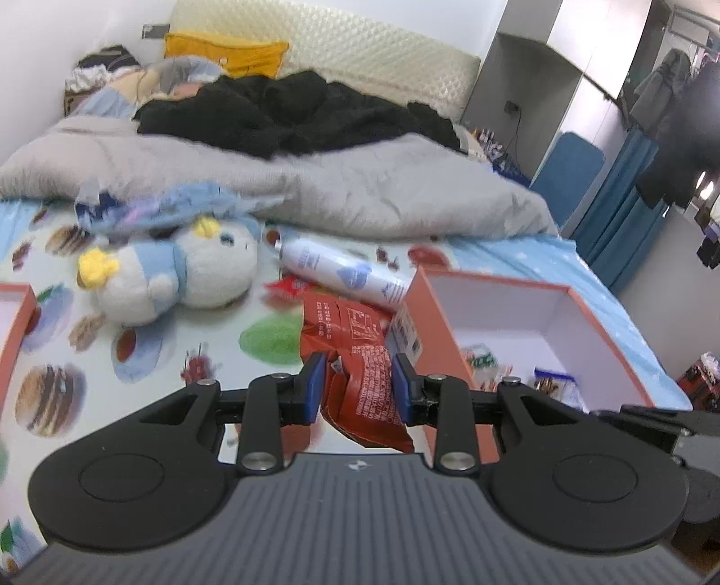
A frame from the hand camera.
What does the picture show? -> A gripper holds a packet above a bed with a food-print cloth, a plush toy, a white cylindrical container and an open box.
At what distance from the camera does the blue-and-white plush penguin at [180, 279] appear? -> ~367 mm
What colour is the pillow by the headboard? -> The pillow is yellow.
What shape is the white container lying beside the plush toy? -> A long cylinder
